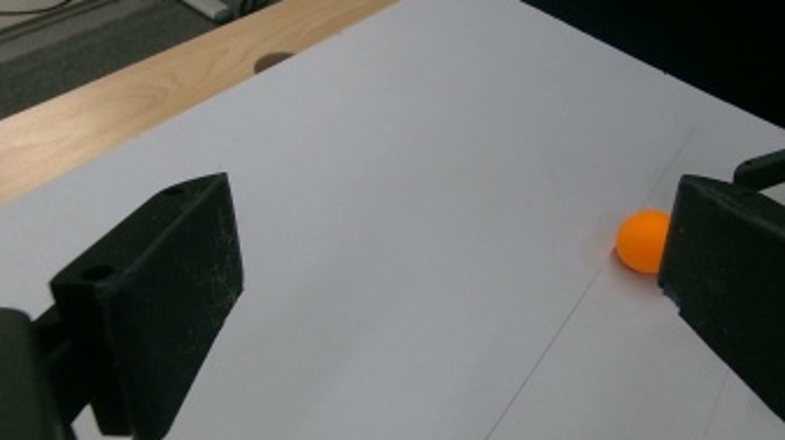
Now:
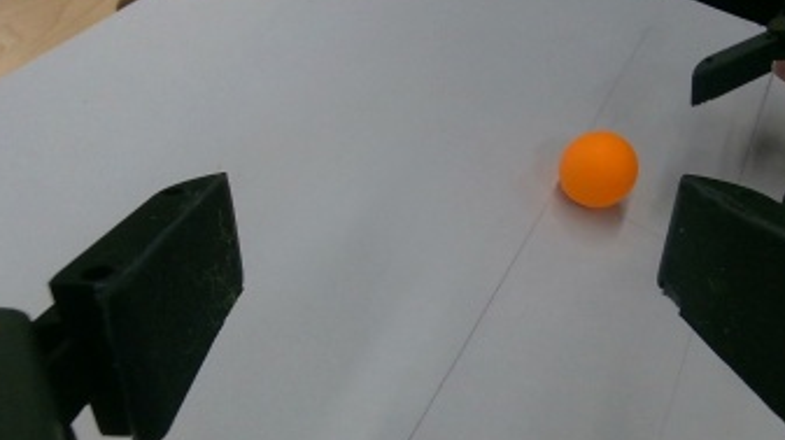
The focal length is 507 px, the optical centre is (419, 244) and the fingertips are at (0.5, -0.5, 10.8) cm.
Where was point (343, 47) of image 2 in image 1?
[439, 120]
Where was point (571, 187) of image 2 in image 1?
[626, 253]
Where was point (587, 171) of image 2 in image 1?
[640, 241]
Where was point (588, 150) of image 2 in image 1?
[641, 224]
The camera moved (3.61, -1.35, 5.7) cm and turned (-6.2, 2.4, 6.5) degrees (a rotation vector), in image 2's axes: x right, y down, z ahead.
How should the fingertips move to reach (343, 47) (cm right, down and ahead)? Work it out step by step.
Match in image 1: (439, 120)
Lens distortion: small
Without the rotation = (439, 120) rotated by (6.2, -2.4, -6.5) degrees = (400, 60)
Shift in x = 400 − 343 = 57 px
Pixels from centre = 400 − 419 = -19 px
Depth = (focal length × move right − pixels from centre × move ahead) ÷ shift = (507 × 3.61 − (-19) × 5.7) ÷ 57 = (1830.27 − (-108.3)) ÷ 57 = 1938.57 ÷ 57 = 34.0 cm
Right of the camera = (x − centre x) × depth ÷ focal length = (343 − 419) × 34.0 ÷ 507 = -5.1 cm
Down from the camera = (y − centre y) × depth ÷ focal length = (47 − 244) × 34.0 ÷ 507 = -13.2 cm
From the fingertips = (right, down, depth) − fingertips = (-5.1, -13.2, 34.0) − (0.5, -0.5, 10.8) = (-5.6, -12.7, 23.2) cm
If I closed now, would that point be between the fingertips? no
